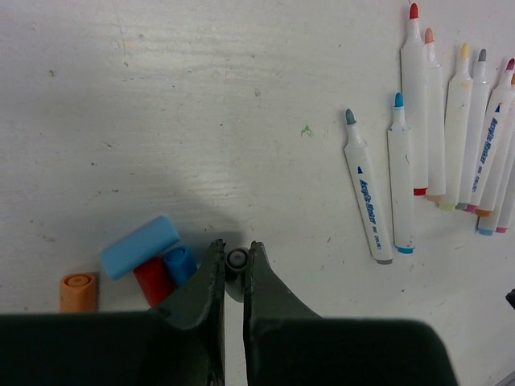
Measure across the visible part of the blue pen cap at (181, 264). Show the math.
Real size ~ 1.2 cm
Opposite edges: (168, 272), (193, 259)
Apparent size = sqrt((193 - 168)**2 + (272 - 259)**2) = 28 px
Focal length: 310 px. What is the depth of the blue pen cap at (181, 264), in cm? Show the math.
Depth = focal length * real size / apparent size = 310 * 1.2 / 28 = 13.3 cm
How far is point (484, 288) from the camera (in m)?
0.332
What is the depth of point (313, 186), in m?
0.169
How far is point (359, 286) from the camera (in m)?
0.218
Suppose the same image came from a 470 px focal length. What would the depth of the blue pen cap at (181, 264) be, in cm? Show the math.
Depth = focal length * real size / apparent size = 470 * 1.2 / 28 = 20.1 cm
